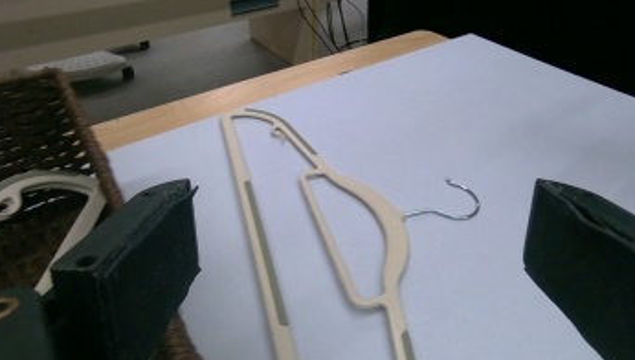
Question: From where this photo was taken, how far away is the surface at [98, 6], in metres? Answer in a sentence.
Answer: The distance between the lens and the surface at [98, 6] is 1.246 m.

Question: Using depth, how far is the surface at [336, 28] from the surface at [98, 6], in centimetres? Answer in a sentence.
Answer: A straight line from the surface at [336, 28] to the surface at [98, 6] would be 107.8 cm long.

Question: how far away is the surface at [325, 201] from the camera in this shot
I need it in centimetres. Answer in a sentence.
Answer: The z-distance from the camera to the surface at [325, 201] is 36.4 cm.

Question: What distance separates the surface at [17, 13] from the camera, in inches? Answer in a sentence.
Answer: The surface at [17, 13] lies at roughly 44.9 in from the camera.

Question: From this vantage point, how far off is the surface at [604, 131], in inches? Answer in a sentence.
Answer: The camera is separated from the surface at [604, 131] by 18.0 in.

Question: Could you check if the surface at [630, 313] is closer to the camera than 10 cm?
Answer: yep

